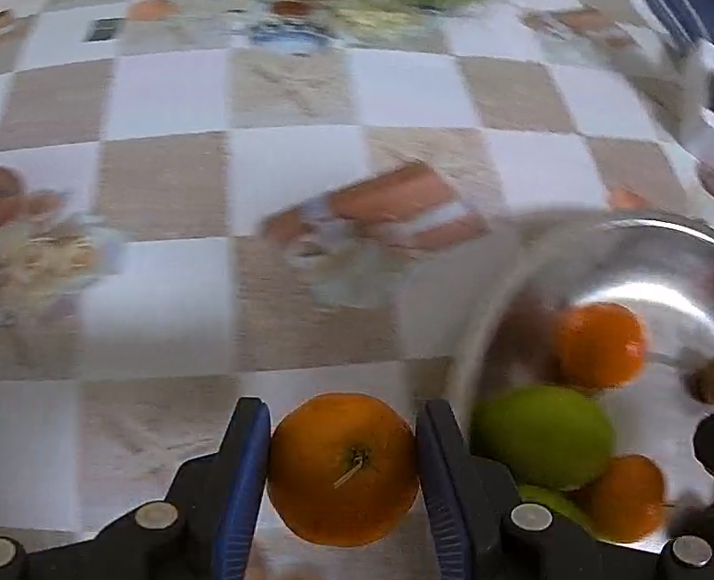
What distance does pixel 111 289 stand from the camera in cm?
21.5

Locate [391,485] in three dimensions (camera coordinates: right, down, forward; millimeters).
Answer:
(8, 42, 112)

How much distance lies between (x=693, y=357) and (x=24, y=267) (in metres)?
0.323

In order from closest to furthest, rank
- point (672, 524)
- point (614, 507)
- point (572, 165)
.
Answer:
point (614, 507) < point (672, 524) < point (572, 165)

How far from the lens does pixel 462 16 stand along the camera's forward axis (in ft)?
1.063

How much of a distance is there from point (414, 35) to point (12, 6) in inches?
10.96

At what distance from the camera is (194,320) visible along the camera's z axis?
8.47 inches

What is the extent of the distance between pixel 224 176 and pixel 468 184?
0.388ft

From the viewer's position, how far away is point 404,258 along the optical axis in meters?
0.240

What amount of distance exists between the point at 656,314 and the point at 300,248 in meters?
0.177

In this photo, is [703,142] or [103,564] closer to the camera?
[103,564]

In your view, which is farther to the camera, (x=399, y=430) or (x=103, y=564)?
(x=399, y=430)

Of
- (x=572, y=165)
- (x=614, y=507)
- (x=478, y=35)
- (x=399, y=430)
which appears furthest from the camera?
(x=478, y=35)

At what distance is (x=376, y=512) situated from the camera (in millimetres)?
112

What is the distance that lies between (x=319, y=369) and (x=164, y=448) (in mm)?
68

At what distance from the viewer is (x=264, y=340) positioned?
21.6 centimetres

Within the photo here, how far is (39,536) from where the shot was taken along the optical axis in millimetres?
168

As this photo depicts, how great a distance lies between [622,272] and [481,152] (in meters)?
0.095

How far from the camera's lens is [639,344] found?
0.662ft

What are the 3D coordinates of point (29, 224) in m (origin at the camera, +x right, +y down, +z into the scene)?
(-0.153, -0.030, 0.221)

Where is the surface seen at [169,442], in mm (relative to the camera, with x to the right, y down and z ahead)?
(-71, 59, 193)

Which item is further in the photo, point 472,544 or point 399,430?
point 399,430

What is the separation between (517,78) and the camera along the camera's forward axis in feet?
1.000
